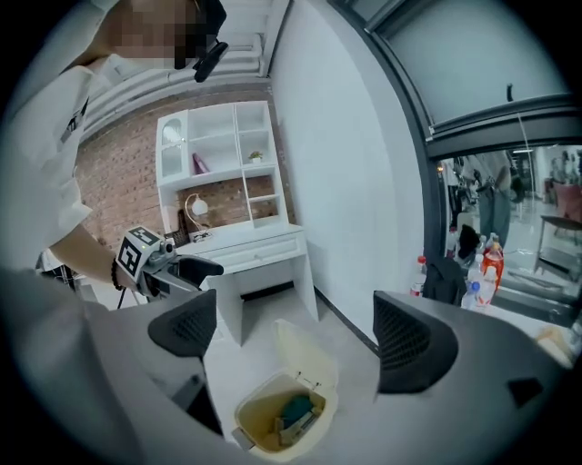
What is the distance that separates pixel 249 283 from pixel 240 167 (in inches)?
45.72

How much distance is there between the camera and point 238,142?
1008mm

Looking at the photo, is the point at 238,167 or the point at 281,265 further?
the point at 281,265

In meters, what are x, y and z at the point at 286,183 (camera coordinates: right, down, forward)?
(-0.066, -0.477, 1.464)

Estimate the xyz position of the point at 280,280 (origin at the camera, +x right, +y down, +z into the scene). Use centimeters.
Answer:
(-14.0, 60.7, 149.2)

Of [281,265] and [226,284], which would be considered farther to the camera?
[281,265]

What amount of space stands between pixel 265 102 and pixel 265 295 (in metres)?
2.02

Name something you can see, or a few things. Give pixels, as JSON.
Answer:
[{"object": "bin", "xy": [275, 422]}]

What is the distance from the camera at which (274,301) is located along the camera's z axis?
1337mm

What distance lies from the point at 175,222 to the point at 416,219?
1.58 metres

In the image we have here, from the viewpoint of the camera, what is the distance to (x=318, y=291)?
4.088 feet

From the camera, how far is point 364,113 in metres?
0.40

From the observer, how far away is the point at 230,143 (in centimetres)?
113.1

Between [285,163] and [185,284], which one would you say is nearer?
[185,284]

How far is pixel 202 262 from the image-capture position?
0.26m

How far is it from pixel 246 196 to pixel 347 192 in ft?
2.55

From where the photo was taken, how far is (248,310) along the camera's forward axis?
123.2cm

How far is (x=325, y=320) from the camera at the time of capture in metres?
0.96
